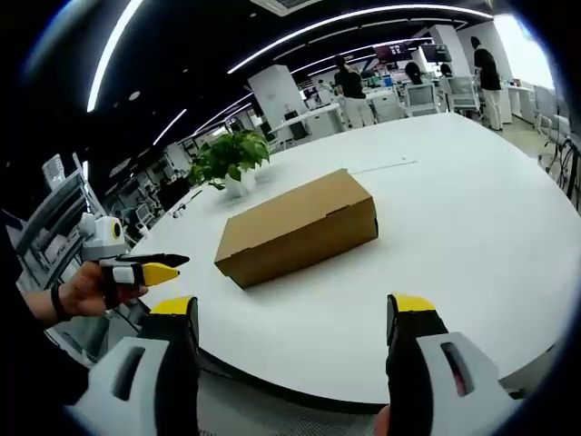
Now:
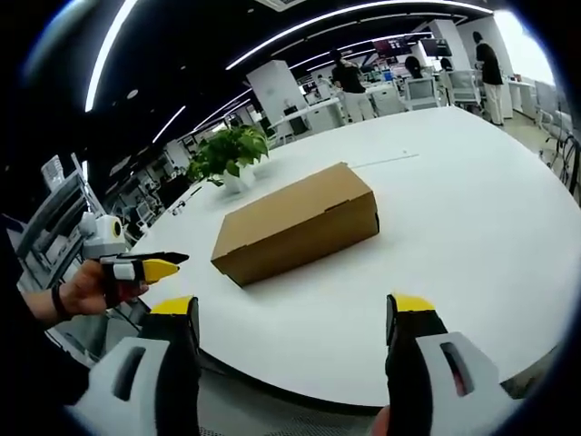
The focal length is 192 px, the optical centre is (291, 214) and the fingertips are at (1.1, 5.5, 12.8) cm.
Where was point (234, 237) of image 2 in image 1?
[237, 240]
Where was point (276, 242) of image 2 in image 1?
[275, 247]
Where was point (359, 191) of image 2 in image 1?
[359, 196]
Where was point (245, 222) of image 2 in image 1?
[248, 226]
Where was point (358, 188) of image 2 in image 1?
[358, 194]
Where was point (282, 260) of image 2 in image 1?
[284, 262]
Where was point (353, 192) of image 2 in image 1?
[353, 197]
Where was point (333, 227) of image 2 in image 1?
[335, 231]
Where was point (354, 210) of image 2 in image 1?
[354, 215]
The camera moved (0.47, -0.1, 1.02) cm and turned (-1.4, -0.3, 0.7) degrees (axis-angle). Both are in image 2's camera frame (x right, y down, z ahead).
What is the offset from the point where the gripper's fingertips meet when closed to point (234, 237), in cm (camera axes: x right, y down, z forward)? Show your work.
In image 1: (237, 240)
Lens distortion: small
Without the rotation = (237, 240) rotated by (1.4, 0.3, -0.7) degrees = (239, 236)
Parallax in x = 239 - 234 = 5 px, too small to triangulate
Estimated depth ≈ 33.7 cm
Right of the camera ≈ -10.4 cm
Down from the camera ≈ 4.2 cm
From the fingertips = (right, down, depth) - fingertips = (-10.4, 4.2, 33.7) - (1.1, 5.5, 12.8) = (-11.5, -1.3, 20.9) cm
Between the fingers? no
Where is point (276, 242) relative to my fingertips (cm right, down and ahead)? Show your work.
In image 1: (275, 247)
Lens distortion: small
Without the rotation = (275, 247) rotated by (1.4, 0.3, -0.7) degrees = (276, 242)
Parallax in x = 276 - 276 = 0 px, too small to triangulate
Estimated depth ≈ 30.2 cm
Right of the camera = (x - centre x) × depth / focal length = (276 - 291) × 30.2 / 192 = -2.4 cm
Down from the camera = (y - centre y) × depth / focal length = (242 - 214) × 30.2 / 192 = 4.4 cm
From the fingertips = (right, down, depth) - fingertips = (-2.4, 4.4, 30.2) - (1.1, 5.5, 12.8) = (-3.5, -1.1, 17.4) cm
Between the fingers? no
